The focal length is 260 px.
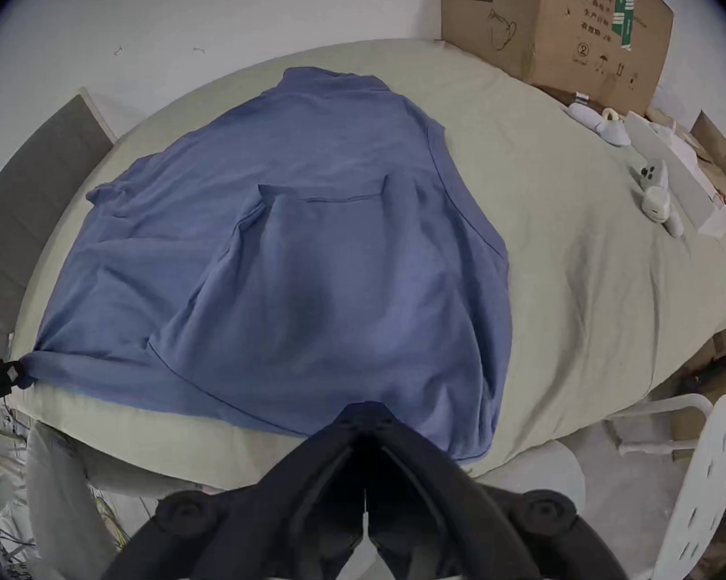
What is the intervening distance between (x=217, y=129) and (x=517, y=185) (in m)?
0.461

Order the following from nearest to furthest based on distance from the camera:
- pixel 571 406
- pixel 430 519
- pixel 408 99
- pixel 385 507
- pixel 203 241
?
pixel 430 519 < pixel 385 507 < pixel 571 406 < pixel 203 241 < pixel 408 99

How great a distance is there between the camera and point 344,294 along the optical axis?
0.547 feet

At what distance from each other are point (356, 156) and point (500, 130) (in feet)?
0.627

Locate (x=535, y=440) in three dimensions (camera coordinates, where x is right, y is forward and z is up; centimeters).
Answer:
(10.3, 11.5, -8.9)

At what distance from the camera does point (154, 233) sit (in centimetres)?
23.8

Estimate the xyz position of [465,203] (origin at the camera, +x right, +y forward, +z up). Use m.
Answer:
(0.083, 0.195, 0.071)

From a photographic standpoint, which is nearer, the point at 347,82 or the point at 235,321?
the point at 235,321

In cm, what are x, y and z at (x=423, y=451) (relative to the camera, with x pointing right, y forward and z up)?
(1.9, 6.8, -4.9)

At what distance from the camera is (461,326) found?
0.491 ft

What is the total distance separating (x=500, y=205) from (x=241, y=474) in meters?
0.280

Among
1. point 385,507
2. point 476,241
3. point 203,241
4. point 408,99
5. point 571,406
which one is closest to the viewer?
point 385,507

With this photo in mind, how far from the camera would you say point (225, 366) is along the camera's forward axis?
0.153 m

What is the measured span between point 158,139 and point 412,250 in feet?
2.219

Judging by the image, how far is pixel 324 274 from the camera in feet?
0.570

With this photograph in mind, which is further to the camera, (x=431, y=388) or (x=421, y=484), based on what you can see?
(x=431, y=388)

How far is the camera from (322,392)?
14.2 centimetres

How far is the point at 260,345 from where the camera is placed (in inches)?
6.20

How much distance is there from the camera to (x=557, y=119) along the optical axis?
286 millimetres

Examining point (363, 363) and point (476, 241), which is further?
point (476, 241)

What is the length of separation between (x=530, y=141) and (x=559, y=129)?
0.108 meters

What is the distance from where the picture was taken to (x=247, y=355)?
15.5 centimetres
